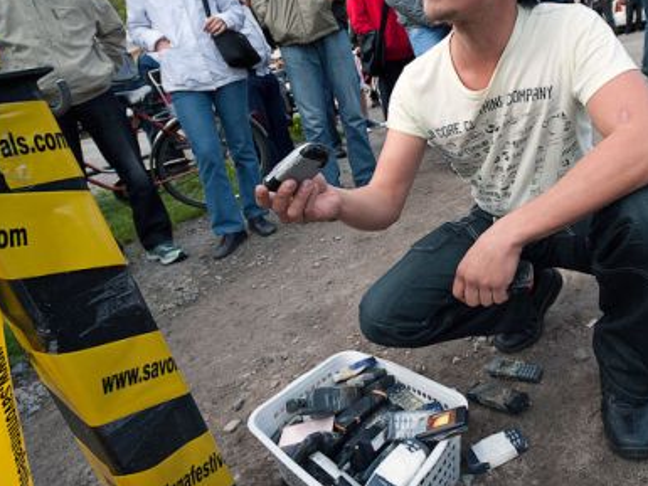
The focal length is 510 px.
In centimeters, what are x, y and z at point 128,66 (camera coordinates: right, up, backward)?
(-153, 144, -426)

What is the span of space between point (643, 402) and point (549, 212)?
768mm

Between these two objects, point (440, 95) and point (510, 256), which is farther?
point (440, 95)

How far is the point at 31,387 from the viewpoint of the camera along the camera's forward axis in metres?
3.28

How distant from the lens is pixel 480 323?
6.43ft

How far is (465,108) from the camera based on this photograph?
174cm

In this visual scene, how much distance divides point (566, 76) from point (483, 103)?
29cm

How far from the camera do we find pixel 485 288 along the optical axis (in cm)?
146

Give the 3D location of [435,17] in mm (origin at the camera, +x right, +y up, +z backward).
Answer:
(384, 780, -1641)

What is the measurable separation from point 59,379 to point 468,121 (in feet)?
4.61

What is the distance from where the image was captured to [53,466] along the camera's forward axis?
2.58 meters

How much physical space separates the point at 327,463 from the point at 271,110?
14.6ft

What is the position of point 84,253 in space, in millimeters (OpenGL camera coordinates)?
(-552, -14, -1337)

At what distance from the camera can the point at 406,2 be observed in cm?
392

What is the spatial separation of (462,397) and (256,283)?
2.21m

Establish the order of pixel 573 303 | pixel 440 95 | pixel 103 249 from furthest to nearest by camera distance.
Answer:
pixel 573 303
pixel 440 95
pixel 103 249

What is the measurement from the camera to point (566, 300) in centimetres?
245

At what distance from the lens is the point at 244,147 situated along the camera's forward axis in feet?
13.4

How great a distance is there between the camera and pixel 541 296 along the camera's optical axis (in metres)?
2.16

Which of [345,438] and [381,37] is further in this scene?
[381,37]

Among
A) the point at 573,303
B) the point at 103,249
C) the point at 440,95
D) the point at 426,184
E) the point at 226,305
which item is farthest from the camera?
the point at 426,184

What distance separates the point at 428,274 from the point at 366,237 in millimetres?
1976
